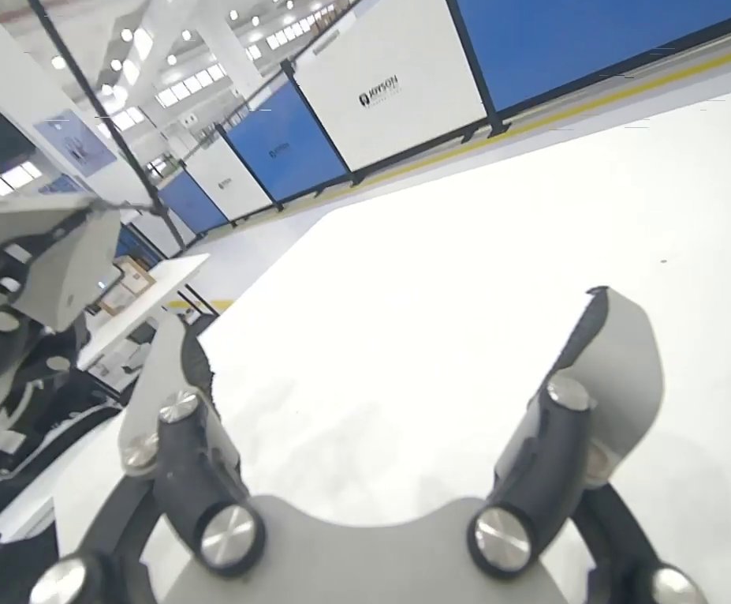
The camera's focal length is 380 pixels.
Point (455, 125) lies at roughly 2.366 m from the camera.
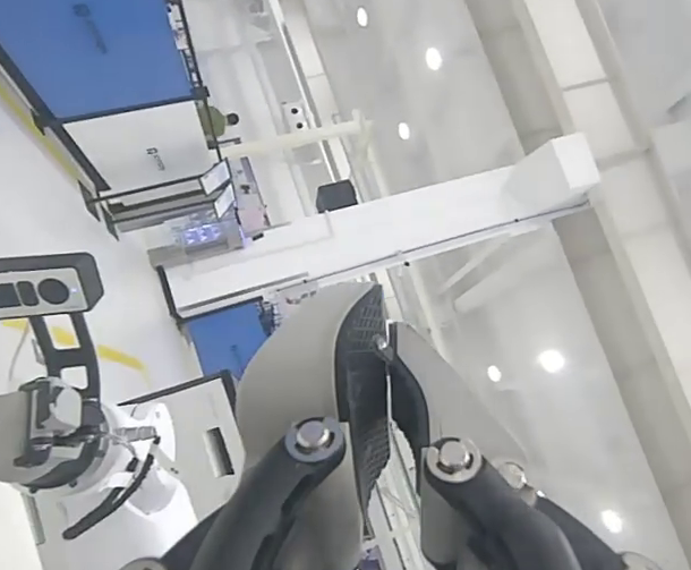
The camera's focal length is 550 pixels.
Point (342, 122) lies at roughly 5.310 m from the camera.
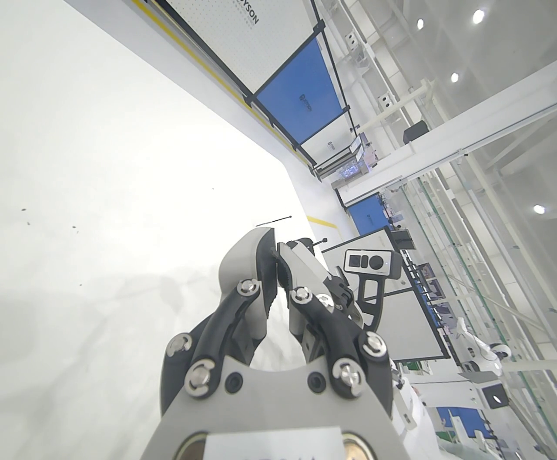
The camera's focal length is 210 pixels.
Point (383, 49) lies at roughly 4.095 m from the camera.
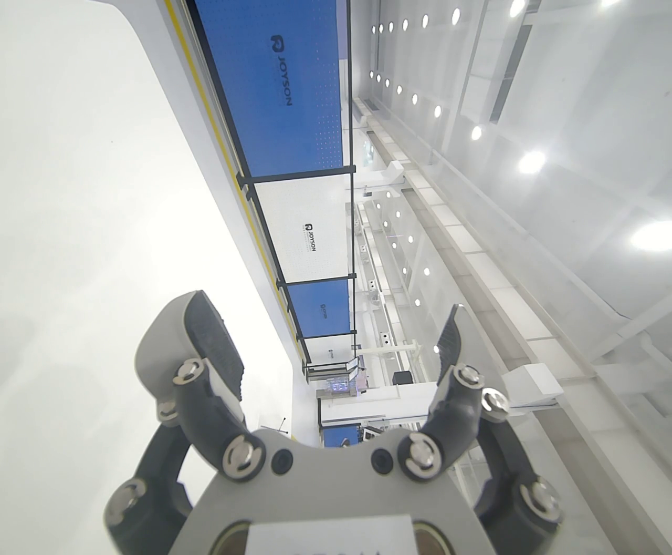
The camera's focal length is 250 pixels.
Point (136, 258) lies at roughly 0.257 m from the camera.
